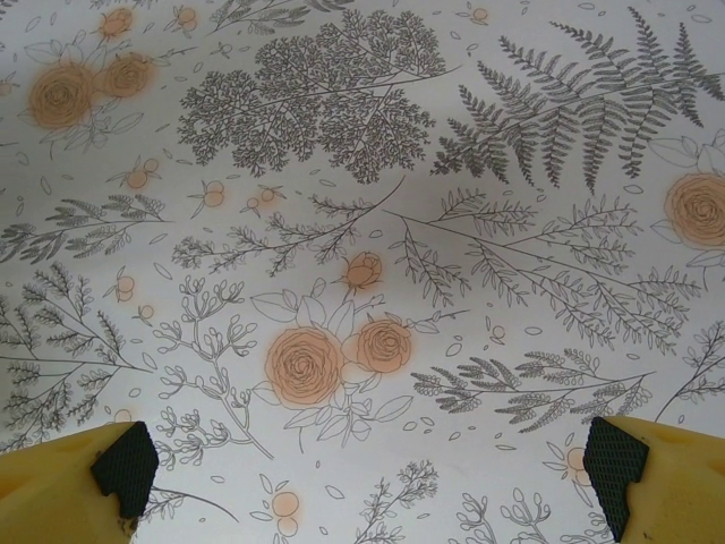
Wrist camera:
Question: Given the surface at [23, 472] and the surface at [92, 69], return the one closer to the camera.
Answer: the surface at [23, 472]

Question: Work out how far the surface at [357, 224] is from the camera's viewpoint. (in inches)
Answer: 9.2 inches

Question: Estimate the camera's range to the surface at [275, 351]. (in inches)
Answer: 8.8 inches

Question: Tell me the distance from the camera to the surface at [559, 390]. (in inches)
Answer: 8.2 inches

